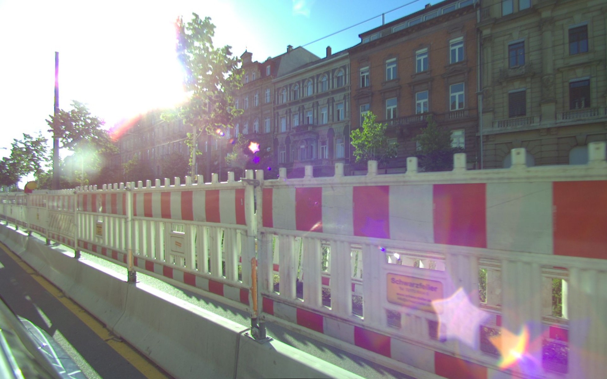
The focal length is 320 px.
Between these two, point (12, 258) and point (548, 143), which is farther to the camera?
point (548, 143)

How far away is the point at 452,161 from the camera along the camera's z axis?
22.4 m

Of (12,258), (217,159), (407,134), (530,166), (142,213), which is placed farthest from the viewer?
(217,159)

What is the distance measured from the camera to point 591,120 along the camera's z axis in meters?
20.2

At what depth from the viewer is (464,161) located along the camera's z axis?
71.5 feet

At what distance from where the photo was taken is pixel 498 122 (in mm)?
23829

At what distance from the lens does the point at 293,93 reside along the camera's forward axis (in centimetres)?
189

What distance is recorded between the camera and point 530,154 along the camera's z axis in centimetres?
2322

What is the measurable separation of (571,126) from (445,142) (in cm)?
783

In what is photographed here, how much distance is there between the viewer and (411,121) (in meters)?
27.9

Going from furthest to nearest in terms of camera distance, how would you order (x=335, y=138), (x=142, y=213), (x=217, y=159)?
(x=217, y=159), (x=335, y=138), (x=142, y=213)

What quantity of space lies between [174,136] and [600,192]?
195 ft

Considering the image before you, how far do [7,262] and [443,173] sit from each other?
2352 cm

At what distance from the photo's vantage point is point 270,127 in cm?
4194

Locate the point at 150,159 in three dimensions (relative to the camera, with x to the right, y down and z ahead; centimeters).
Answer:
(-3145, -603, 6712)

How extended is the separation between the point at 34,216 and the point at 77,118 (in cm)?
951

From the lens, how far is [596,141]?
20.6 m

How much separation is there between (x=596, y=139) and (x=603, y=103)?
226 cm

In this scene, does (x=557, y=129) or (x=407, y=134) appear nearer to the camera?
(x=557, y=129)

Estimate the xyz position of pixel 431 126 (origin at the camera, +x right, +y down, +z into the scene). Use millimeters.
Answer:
(9757, -4436, 23209)

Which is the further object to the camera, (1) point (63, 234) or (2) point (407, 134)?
(2) point (407, 134)

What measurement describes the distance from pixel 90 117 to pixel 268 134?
28.5 m

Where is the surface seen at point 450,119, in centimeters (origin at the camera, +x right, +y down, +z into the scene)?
(1280, -564, 2661)
